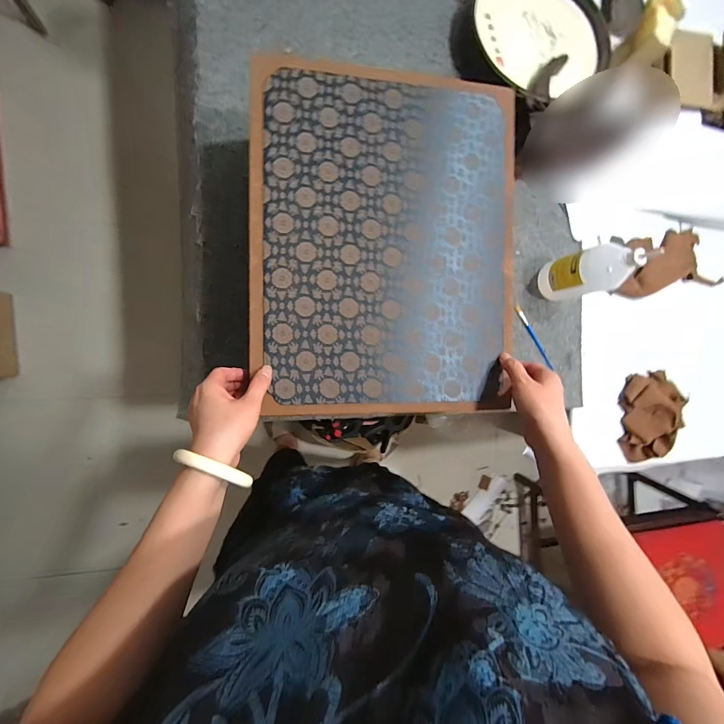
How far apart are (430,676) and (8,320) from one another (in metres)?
1.468

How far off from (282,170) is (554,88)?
545 mm

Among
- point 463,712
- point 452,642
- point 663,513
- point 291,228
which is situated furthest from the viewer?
point 663,513

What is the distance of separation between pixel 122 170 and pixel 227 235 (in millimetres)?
1044

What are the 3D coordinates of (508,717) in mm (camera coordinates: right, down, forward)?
(61, 149, 146)

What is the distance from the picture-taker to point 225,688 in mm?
169

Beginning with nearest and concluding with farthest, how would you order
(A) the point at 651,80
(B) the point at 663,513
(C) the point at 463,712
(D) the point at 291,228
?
(C) the point at 463,712, (D) the point at 291,228, (A) the point at 651,80, (B) the point at 663,513

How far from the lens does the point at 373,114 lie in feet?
1.470

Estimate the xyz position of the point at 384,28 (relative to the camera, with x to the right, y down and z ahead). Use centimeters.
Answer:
(4.0, -60.2, 62.7)

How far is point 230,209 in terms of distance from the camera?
584 millimetres

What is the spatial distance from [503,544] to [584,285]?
50.25 inches

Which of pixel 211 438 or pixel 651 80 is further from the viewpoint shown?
pixel 651 80

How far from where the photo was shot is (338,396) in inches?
17.44

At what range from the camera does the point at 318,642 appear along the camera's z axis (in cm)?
18.6

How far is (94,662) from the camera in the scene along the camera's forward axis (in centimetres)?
26.8

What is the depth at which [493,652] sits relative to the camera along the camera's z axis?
173 mm

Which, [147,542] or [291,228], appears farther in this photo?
[291,228]

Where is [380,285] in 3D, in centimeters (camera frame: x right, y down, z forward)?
(2.3, -9.9, 45.0)

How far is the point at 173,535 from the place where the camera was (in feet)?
1.021

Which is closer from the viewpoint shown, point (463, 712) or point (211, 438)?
point (463, 712)

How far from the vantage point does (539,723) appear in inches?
5.99

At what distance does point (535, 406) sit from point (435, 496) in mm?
1152

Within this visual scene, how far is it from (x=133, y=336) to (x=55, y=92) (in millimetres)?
949
